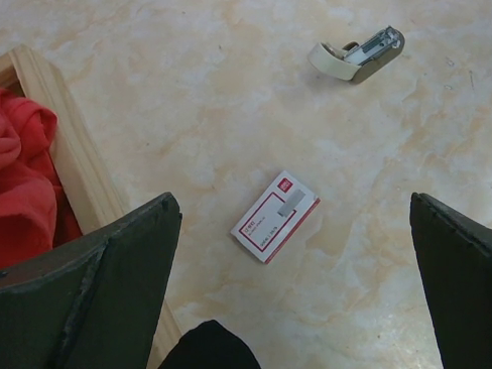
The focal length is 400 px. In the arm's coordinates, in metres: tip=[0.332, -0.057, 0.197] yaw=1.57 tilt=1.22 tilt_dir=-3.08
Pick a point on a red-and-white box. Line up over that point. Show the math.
Red-and-white box: at (285, 204)
Where the gripper would land: (333, 253)
Offset right in the image ~ -0.036 m
Offset up in the image ~ 0.038 m
Image right, in the arm's axes = (cos(yaw), sin(yaw)) = (cos(1.57), sin(1.57)) = (0.001, 1.000)
Image up, in the arm's axes = (-sin(yaw), cos(yaw)) = (-1.000, 0.001)
Move = offset right * image right + offset up * image up = -0.036 * (0.001, 1.000) + 0.038 * (-1.000, 0.001) = (-0.038, -0.036) m
Target = tip + move = (0.332, -0.057) + (-0.038, -0.036) = (0.294, -0.093) m
Length of the move = sqrt((-0.038)**2 + (-0.036)**2) = 0.052 m
Lined up before moving (within 0.02 m)? 0.052 >= 0.02, so no
